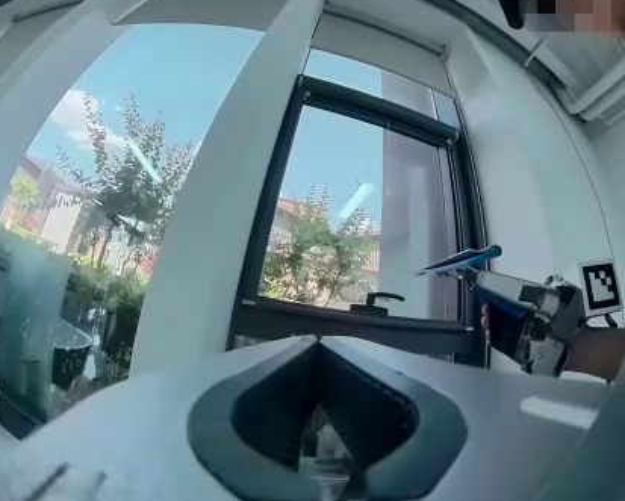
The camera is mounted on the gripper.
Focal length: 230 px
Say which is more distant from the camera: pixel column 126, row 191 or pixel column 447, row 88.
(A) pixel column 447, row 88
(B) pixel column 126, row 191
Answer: (A) pixel column 447, row 88
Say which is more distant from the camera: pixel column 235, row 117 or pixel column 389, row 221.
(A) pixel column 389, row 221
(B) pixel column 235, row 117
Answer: (A) pixel column 389, row 221
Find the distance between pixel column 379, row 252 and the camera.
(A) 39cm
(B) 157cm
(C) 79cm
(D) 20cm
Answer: (C) 79cm
